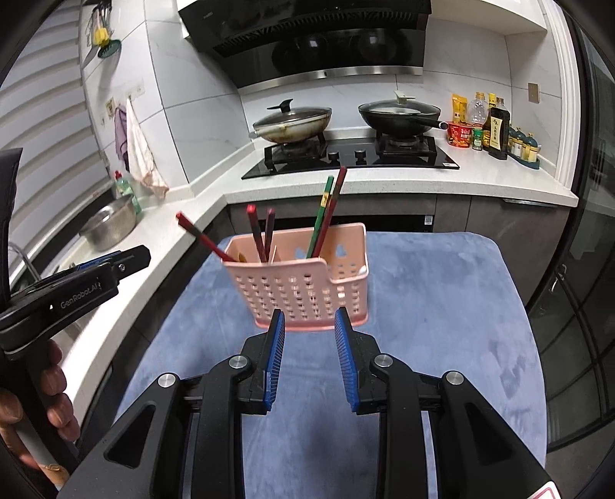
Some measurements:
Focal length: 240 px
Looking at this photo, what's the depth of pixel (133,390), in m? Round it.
0.30 m.
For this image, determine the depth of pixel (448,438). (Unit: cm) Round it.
5 cm.
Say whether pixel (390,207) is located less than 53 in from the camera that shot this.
Yes.
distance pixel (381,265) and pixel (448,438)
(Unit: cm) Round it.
41 cm.
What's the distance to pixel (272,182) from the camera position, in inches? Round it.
29 in.
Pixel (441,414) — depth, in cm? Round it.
6 cm.
